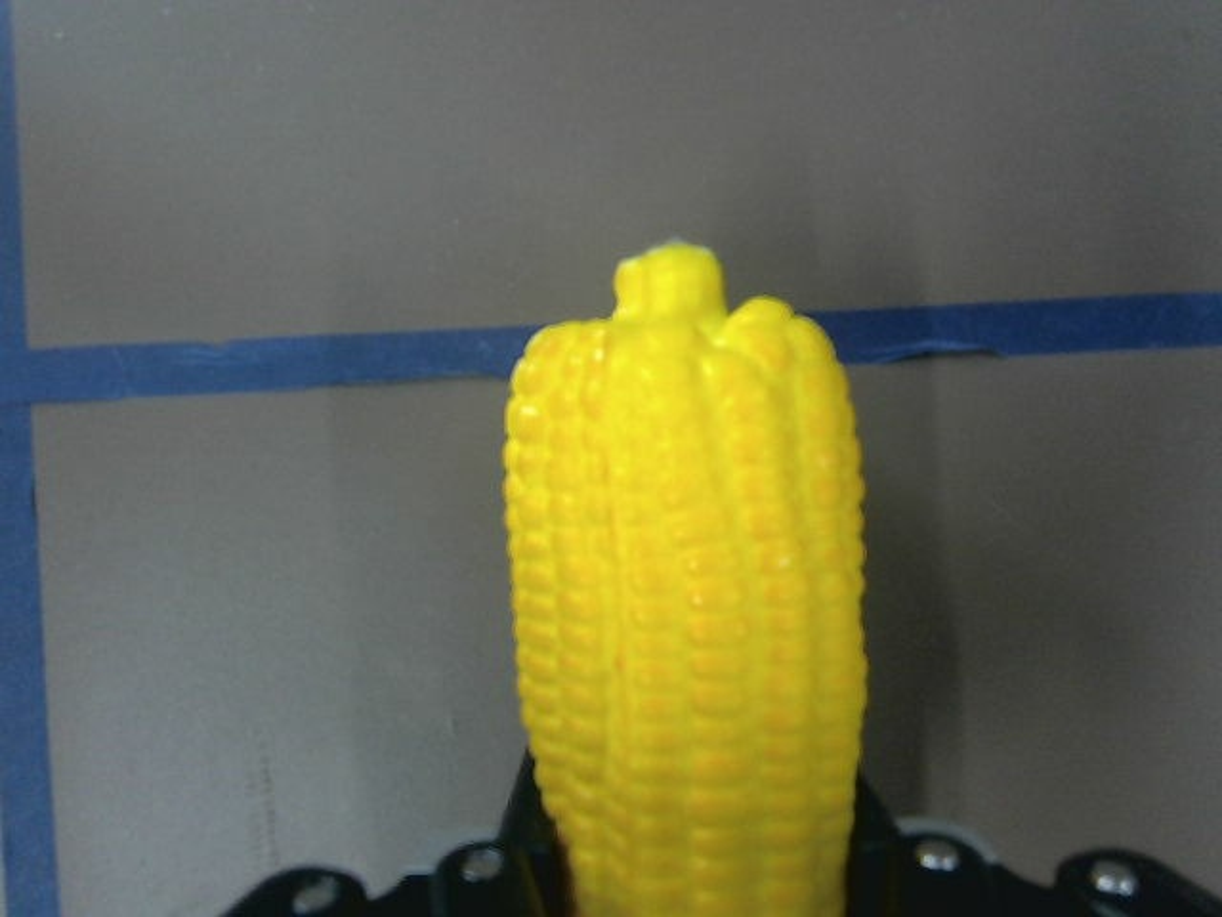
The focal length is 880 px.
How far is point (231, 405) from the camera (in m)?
0.159
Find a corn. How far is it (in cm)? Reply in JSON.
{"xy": [684, 457], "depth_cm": 11.2}
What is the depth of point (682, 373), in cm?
11.4
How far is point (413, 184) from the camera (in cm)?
15.9
